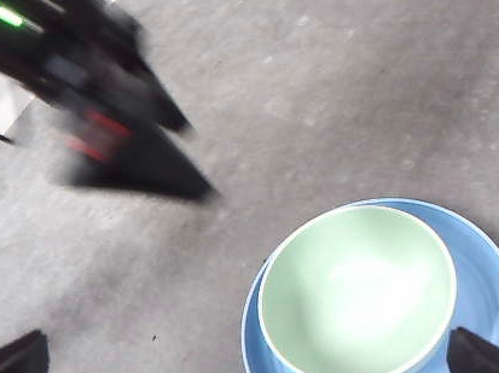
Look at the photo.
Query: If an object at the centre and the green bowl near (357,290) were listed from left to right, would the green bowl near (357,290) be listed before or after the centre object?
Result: After
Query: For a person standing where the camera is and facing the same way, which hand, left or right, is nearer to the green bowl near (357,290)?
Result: Right
